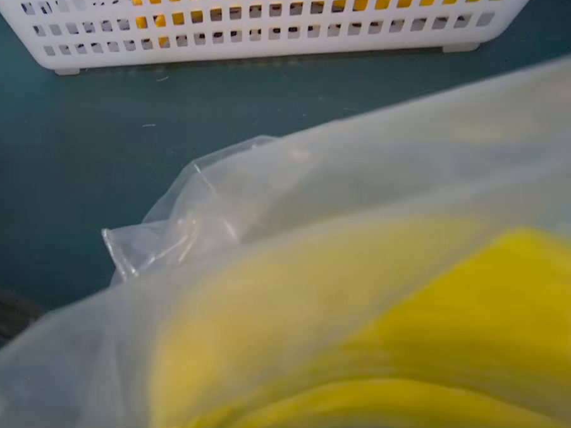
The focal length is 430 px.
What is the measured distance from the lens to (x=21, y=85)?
0.27 meters

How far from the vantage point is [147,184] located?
21.3 centimetres

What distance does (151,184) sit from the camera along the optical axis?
21.3 cm

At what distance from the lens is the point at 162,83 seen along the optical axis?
0.894ft

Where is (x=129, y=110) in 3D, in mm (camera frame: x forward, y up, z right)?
(254, 61, -97)

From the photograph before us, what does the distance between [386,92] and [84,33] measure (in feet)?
0.58

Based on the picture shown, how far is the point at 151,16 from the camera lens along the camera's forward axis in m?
0.24

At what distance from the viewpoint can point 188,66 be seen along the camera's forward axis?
0.931 ft

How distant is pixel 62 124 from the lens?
0.793 ft

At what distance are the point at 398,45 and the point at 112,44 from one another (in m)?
0.17

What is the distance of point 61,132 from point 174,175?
0.275 feet

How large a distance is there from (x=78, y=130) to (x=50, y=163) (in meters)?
0.03

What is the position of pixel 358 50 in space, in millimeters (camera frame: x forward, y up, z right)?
(294, 93, 40)

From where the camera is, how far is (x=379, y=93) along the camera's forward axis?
27.2cm

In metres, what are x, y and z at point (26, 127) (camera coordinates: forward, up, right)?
(0.238, 0.052, -0.161)

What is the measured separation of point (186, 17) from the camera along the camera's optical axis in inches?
9.55

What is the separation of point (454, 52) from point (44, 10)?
0.792 ft
